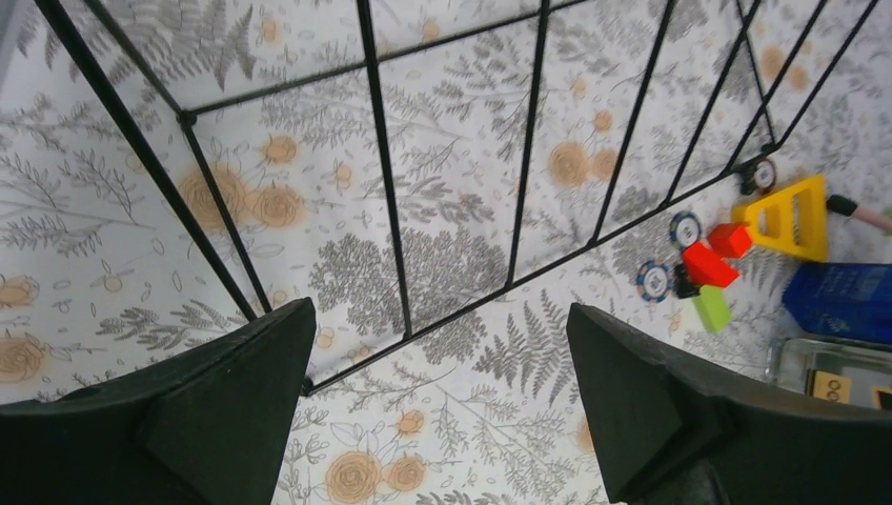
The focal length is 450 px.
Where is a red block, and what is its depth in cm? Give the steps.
Pixel: (710, 273)
Endpoints: (696, 282), (718, 255)
Size in the image = √((718 − 696)² + (282 − 255)²) = 35 px
True size ≈ 3.2 cm
Distance = focal length × true size ÷ size in the image = 450 × 3.2 ÷ 35 = 41.1 cm
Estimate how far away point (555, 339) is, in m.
0.389
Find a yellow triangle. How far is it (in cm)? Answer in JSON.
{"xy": [804, 195], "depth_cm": 48.6}
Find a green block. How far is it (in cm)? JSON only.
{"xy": [713, 309], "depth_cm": 43.6}
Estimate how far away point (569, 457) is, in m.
0.396
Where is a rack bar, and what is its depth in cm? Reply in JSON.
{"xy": [627, 139], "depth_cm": 37.2}
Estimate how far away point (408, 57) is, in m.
0.341
